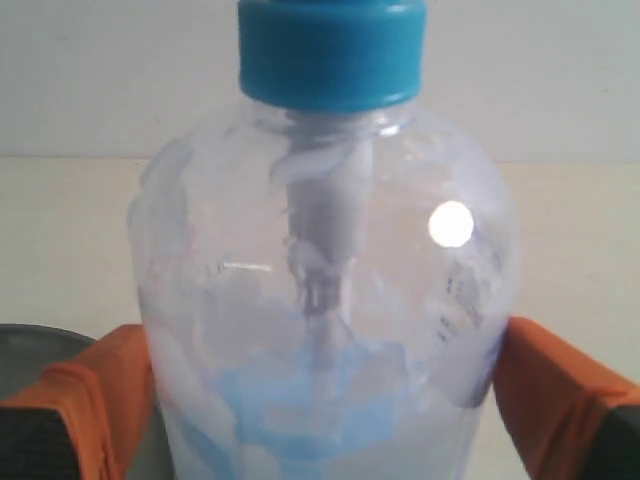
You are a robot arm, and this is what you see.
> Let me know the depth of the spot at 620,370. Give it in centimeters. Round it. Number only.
28
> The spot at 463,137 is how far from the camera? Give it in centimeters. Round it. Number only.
51
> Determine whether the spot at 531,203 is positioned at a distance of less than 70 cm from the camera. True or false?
true
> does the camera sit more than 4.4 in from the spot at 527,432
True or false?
false
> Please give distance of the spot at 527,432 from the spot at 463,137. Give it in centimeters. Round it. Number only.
47
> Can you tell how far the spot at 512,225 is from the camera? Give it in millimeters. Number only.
398
